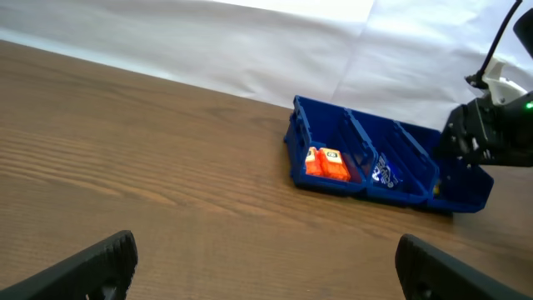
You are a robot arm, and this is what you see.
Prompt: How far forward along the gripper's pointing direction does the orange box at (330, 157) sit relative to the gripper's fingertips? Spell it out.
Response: thirty centimetres

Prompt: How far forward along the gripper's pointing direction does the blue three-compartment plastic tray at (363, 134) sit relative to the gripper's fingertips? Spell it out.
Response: thirty-one centimetres

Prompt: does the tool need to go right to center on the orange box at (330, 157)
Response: yes

